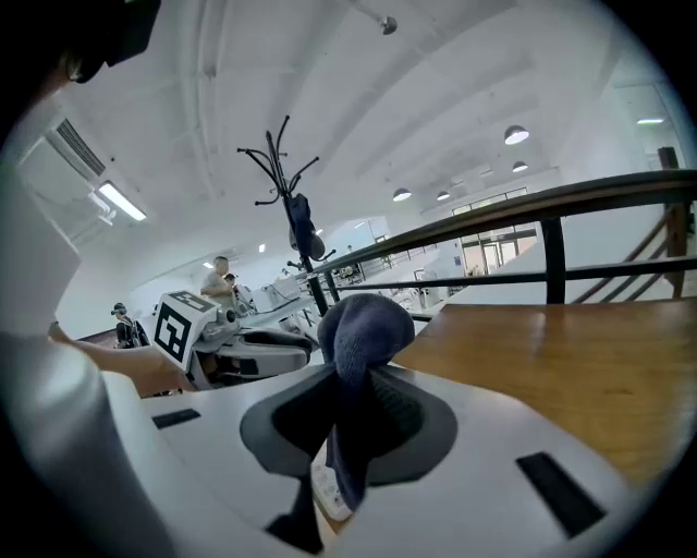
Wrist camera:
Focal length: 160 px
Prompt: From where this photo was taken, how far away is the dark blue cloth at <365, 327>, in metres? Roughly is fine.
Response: 0.10 metres

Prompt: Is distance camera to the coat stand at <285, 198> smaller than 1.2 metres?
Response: yes

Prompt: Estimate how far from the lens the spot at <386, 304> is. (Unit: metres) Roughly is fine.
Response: 0.11 metres

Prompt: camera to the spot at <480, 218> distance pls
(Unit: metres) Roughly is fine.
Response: 0.39 metres

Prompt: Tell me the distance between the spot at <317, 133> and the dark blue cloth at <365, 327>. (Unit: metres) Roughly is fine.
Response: 4.95 metres

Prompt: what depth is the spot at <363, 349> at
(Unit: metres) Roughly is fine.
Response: 0.10 metres

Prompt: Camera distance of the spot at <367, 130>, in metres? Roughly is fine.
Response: 3.57 metres

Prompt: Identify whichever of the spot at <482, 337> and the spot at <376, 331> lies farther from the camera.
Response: the spot at <482, 337>

